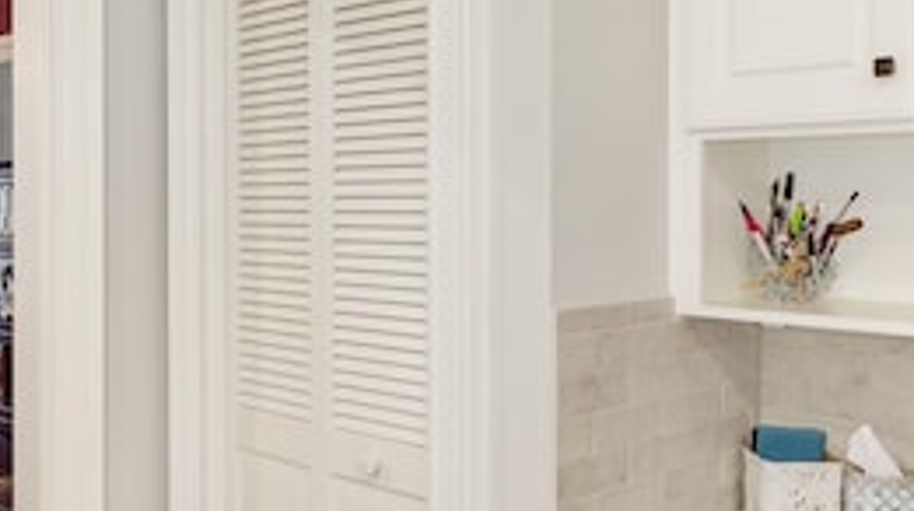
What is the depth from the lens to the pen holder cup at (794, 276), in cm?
188.5
